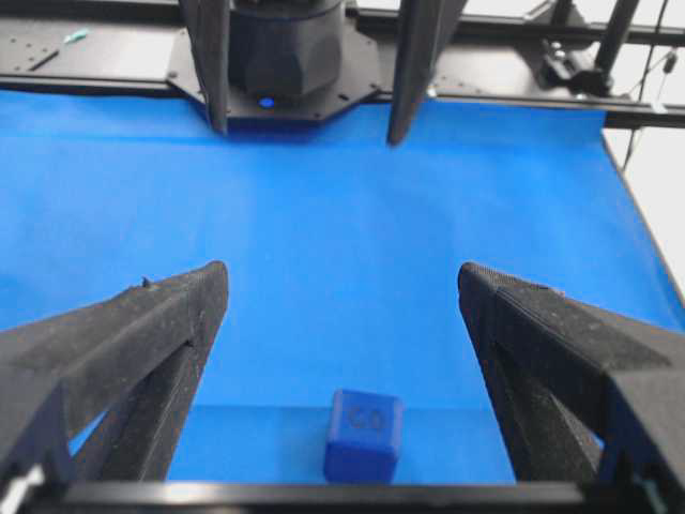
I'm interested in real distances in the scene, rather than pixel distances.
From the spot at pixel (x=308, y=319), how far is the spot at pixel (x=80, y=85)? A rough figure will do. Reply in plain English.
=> About 13 inches.
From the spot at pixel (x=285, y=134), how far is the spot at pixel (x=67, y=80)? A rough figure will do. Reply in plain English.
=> About 8 inches.
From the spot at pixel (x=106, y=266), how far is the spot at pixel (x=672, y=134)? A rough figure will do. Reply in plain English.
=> About 22 inches.
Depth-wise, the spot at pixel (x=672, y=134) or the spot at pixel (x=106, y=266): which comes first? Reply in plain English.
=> The spot at pixel (x=106, y=266), it seems.
